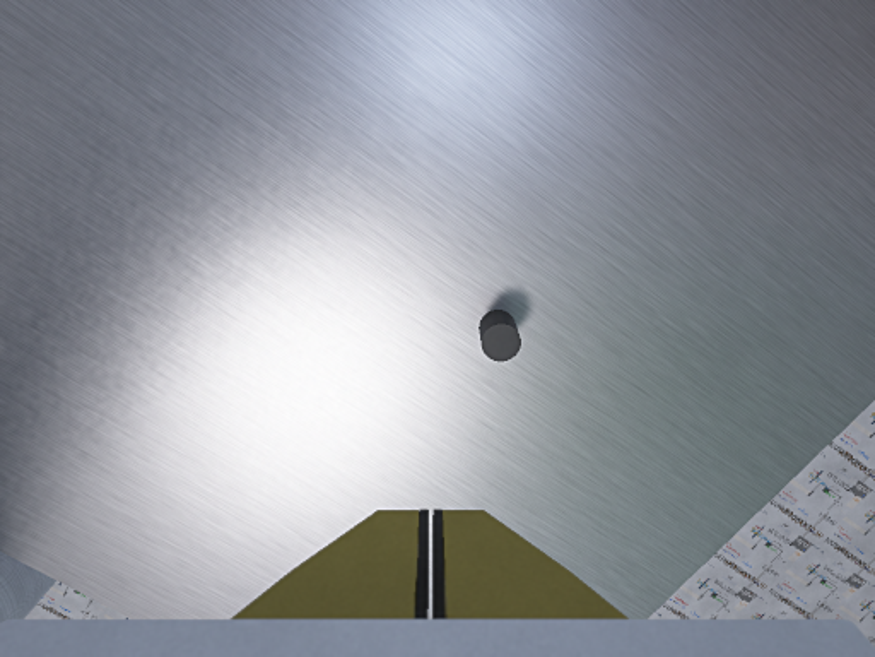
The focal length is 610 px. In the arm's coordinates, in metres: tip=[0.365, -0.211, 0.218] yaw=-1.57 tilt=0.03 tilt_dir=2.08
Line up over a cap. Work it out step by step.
Cap: at (499, 336)
Where the gripper would land: (441, 271)
Error right in the image ≈ 0.032 m
Error up in the image ≈ -0.028 m
Image right, in the arm's axes = (cos(yaw), sin(yaw)) = (cos(-1.57), sin(-1.57)) = (0.001, -1.000)
Image up, in the arm's axes = (-sin(yaw), cos(yaw)) = (1.000, 0.001)
Move = error right · image right + error up · image up = 0.032 · (0.001, -1.000) + (-0.028) · (1.000, 0.001) = (-0.028, -0.032) m
Target = tip + move = (0.365, -0.211) + (-0.028, -0.032) = (0.337, -0.243) m
Distance to move = √((-0.028)² + (-0.032)²) = 0.043 m
Lined up before the move (within 0.02 m)? 0.043 ≥ 0.02, so no
